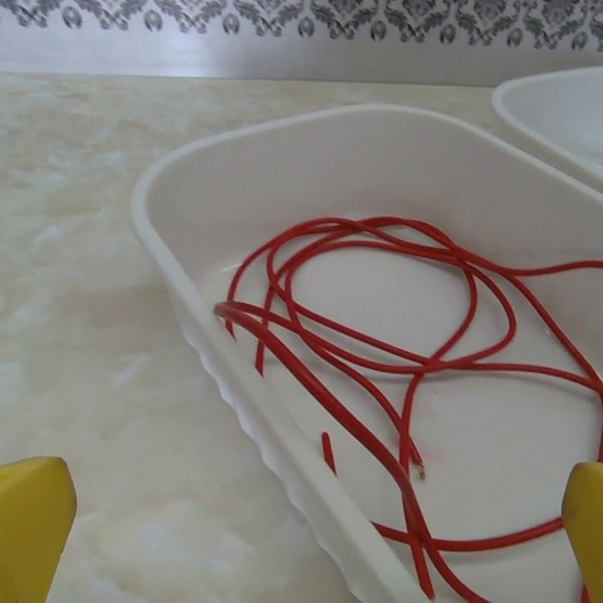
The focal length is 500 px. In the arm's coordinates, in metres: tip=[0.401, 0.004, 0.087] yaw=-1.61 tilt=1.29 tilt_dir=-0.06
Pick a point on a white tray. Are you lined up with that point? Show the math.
White tray: at (505, 440)
Spot straight below the gripper: (316, 498)
Offset right in the picture ≈ 0.076 m
Offset up in the picture ≈ 0.054 m
Picture right, in the arm's axes = (cos(yaw), sin(yaw)) = (cos(-1.61), sin(-1.61)) = (-0.039, -0.999)
Picture up, in the arm's axes = (-sin(yaw), cos(yaw)) = (0.999, -0.039)
Move = offset right × picture right + offset up × picture up = 0.076 × (-0.039, -0.999) + 0.054 × (0.999, -0.039) = (0.051, -0.078) m
New position = tip + move = (0.401, 0.004) + (0.051, -0.078) = (0.452, -0.074) m
Length of the move = √(0.051² + (-0.078)²) = 0.093 m
Lined up (within 0.02 m)? 0.093 ≥ 0.02, so no
